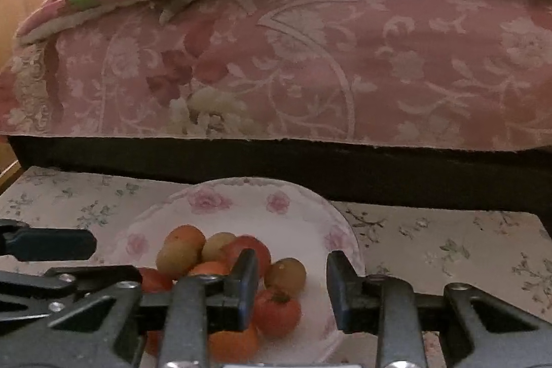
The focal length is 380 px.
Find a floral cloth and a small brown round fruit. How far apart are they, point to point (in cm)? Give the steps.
Floral cloth: pixel (503, 253), depth: about 22.9 cm
Small brown round fruit: pixel (286, 276), depth: about 21.9 cm
Difference in the image plane: about 15.0 cm
Depth difference = 22.9 - 21.9 = 1.0 cm
Distance = sqrt(difference in the image plane^2 + depth difference^2) = sqrt(15.0^2 + 1.0^2) = 15.0 cm
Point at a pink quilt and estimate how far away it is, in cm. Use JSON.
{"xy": [395, 63], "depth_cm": 23.7}
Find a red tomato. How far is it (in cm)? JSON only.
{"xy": [277, 312], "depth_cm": 19.4}
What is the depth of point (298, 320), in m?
0.200
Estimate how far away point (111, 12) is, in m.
0.305
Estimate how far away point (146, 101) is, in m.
0.314
